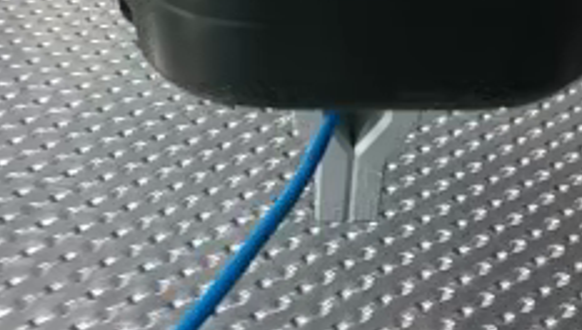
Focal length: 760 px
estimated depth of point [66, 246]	0.388 m
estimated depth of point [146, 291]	0.370 m
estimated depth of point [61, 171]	0.431 m
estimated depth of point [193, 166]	0.440 m
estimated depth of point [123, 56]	0.520 m
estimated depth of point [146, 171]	0.434 m
